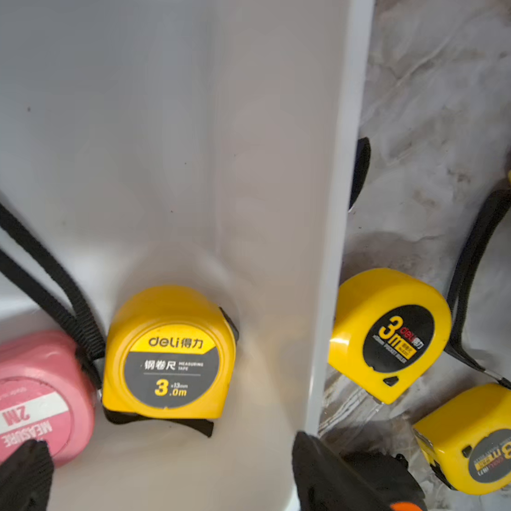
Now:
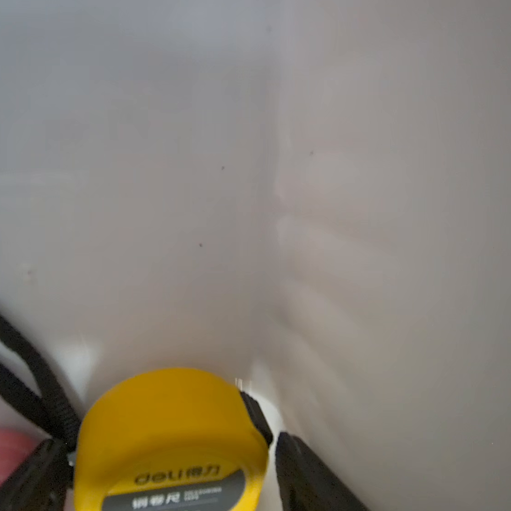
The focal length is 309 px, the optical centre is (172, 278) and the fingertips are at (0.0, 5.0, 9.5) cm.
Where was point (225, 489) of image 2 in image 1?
[205, 364]
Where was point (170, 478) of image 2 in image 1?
[171, 344]
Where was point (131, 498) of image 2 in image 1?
[144, 359]
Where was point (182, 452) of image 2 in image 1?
[179, 326]
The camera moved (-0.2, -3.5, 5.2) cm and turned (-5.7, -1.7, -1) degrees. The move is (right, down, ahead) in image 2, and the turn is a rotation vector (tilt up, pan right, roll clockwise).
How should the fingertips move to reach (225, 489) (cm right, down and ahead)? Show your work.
Match in image 1: (205, 364)
Lens distortion: small
Corrected for the turn = (205, 364) rotated by (5.7, 1.7, 1) degrees = (212, 333)
Parallax in y = 333 - 489 = -156 px
Pixels from centre = 333 - 278 = 55 px
Depth = (focal length * move down - pixels from centre * move ahead) / parallax = (309 * (-3.5) - 55 * 5.2) / (-156) = (-1081.5 - 286) / (-156) = -1367.5 / (-156) = 8.8 cm
Right of the camera ~ 1.5 cm
Down from the camera ~ 5.6 cm
Offset = (right, down, depth) - fingertips = (1.5, 5.6, 8.8) - (0.0, 5.0, 9.5) = (1.5, 0.6, -0.7) cm
Would closing now pinch that exact spot? yes
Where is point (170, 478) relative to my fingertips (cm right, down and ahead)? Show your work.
Match in image 1: (171, 344)
Lens distortion: small
Corrected for the turn = (171, 344) rotated by (5.7, 1.7, 1) degrees = (179, 312)
Parallax in y = 312 - 478 = -166 px
Pixels from centre = 312 - 278 = 34 px
Depth = (focal length * move down - pixels from centre * move ahead) / parallax = (309 * (-3.5) - 34 * 5.2) / (-166) = (-1081.5 - 176.8) / (-166) = -1258.3 / (-166) = 7.6 cm
Right of the camera ~ 0.0 cm
Down from the camera ~ 4.6 cm
Offset = (right, down, depth) - fingertips = (0.0, 4.6, 7.6) - (0.0, 5.0, 9.5) = (0.0, -0.4, -1.9) cm
Would closing now pinch that exact spot? maybe
